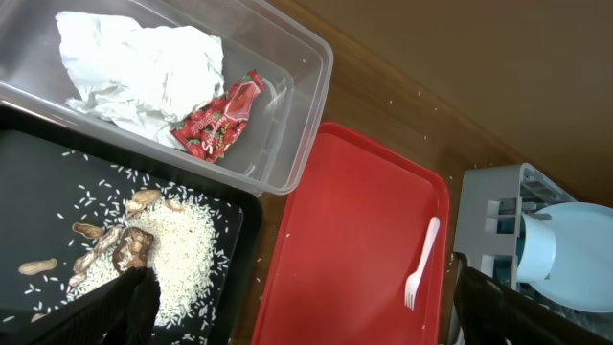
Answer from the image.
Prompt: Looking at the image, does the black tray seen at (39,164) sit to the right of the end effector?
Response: No

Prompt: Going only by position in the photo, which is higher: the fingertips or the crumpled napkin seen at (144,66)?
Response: The crumpled napkin seen at (144,66)

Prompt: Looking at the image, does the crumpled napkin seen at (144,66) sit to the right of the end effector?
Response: No

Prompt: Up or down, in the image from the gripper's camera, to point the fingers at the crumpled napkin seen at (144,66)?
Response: up

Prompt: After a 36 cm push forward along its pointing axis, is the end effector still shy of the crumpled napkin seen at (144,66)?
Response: No

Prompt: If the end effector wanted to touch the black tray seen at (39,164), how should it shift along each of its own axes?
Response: 25.1 cm left, then 4.8 cm down, then 19.2 cm forward

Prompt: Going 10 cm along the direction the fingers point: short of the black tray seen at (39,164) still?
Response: Yes

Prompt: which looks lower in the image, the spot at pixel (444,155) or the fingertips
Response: The fingertips

